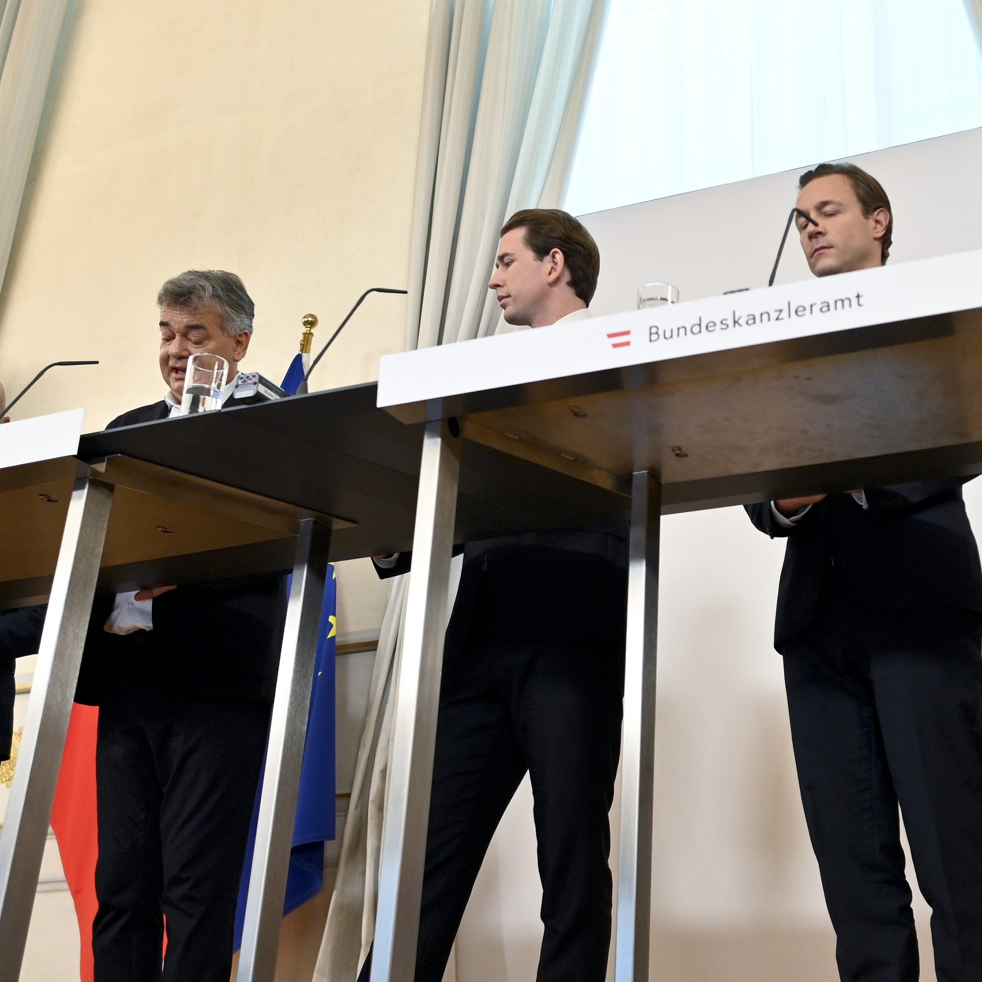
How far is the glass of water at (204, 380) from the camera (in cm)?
169.2
